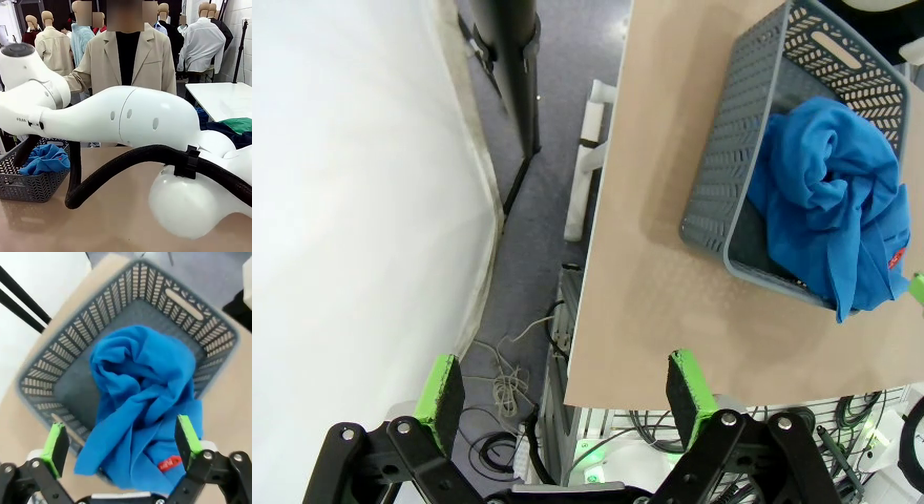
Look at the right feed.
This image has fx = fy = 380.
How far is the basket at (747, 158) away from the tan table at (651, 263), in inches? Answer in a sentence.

From the basket at (747, 158) to the tan table at (651, 263) it is 6.9 in.

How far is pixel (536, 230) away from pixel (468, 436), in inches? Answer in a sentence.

From pixel (536, 230) to pixel (468, 436) it is 35.1 in.

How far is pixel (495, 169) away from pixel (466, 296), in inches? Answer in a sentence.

From pixel (495, 169) to pixel (466, 296) it is 17.3 in.

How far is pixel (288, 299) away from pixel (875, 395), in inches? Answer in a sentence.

From pixel (288, 299) to pixel (875, 395) it is 48.0 in.

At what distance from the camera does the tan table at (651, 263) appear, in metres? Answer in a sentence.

The tan table at (651, 263) sits 0.439 m from the camera.

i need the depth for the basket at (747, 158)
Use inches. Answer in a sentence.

In this image, the depth of the basket at (747, 158) is roughly 12.0 in.

